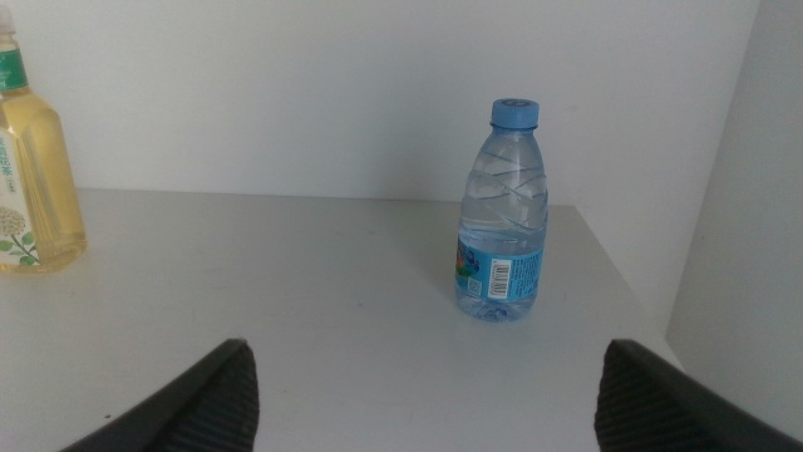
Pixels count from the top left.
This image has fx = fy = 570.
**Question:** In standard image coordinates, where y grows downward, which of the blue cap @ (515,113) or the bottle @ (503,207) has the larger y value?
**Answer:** the bottle

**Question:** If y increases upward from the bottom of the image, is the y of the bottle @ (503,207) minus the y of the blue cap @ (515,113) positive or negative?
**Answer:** negative

